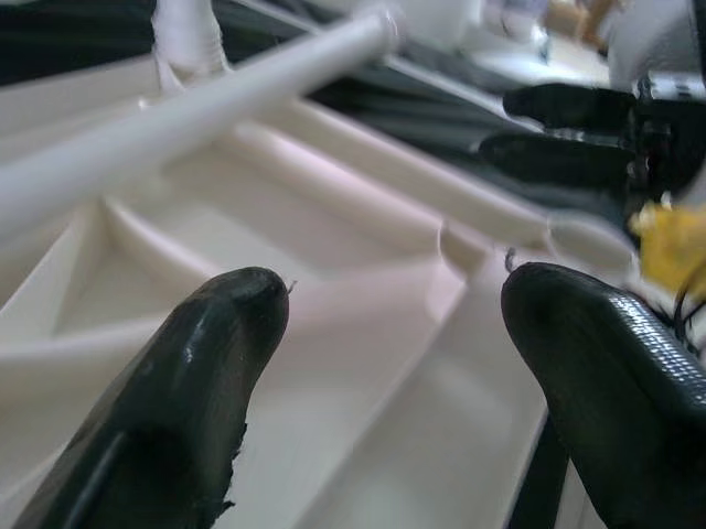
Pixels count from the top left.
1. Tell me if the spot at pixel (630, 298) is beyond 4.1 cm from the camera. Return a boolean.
true
